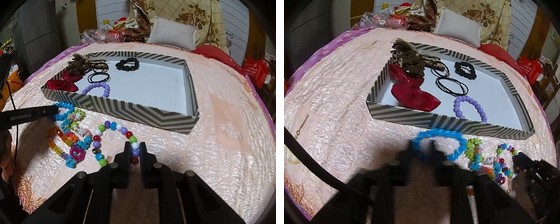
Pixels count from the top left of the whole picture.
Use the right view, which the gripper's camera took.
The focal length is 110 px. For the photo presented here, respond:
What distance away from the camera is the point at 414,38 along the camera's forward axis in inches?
14.86

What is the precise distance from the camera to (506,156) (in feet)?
0.437

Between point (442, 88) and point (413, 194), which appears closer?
point (413, 194)

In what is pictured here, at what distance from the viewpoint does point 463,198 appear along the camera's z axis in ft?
0.137

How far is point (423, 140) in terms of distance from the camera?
5.21 inches

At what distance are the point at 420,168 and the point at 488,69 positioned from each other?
332 mm

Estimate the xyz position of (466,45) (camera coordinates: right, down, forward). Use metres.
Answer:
(0.247, -0.393, 0.466)

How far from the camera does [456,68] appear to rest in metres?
0.231

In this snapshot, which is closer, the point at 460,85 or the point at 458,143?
the point at 458,143

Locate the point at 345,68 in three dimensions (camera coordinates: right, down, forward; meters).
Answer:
(-0.193, -0.118, 0.198)

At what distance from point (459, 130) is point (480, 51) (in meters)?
0.608

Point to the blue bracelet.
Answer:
(454, 146)

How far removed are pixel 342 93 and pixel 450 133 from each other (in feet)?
0.651

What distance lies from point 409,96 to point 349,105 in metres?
0.104

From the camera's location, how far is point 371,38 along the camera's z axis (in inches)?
13.29

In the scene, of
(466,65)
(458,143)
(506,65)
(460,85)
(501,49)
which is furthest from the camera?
(501,49)

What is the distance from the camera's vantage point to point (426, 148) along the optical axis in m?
0.128

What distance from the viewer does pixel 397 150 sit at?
12.0cm
